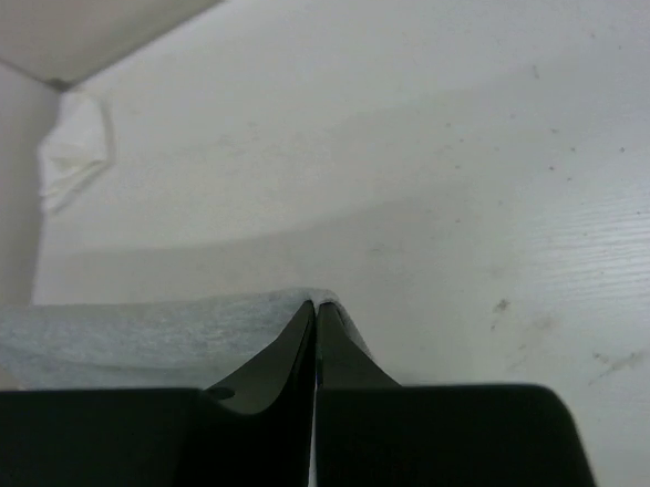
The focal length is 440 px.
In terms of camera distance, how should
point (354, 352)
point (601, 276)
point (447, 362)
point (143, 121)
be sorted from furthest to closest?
point (143, 121) → point (447, 362) → point (601, 276) → point (354, 352)

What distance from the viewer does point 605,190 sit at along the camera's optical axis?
0.31 metres

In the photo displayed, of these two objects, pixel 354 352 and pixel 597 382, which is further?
pixel 597 382

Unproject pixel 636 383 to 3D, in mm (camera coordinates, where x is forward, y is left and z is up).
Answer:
(272, -201, -90)

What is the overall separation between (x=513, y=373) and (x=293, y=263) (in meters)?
0.23

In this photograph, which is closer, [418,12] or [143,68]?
[418,12]

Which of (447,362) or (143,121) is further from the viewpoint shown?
(143,121)

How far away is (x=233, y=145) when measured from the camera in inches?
21.16

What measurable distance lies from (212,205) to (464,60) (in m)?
0.32

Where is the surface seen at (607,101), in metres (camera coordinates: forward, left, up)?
(0.321, -0.211, 0.107)

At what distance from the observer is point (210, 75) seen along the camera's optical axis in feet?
1.96

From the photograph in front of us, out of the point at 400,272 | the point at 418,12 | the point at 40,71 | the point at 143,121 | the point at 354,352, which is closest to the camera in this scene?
the point at 354,352

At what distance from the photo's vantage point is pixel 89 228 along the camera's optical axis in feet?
2.23

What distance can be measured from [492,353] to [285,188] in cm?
26.8

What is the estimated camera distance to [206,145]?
56.6cm

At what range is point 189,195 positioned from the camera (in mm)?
561

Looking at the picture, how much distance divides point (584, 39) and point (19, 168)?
2.902 ft

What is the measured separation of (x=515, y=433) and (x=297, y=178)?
0.45 metres

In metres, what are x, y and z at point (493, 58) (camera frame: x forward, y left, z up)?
(0.379, -0.147, 0.162)

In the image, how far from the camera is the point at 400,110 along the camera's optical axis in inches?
16.48

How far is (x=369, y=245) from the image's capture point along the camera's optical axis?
40.2 centimetres

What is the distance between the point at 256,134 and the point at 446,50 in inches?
9.11

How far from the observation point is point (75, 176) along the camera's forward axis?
70.0 centimetres
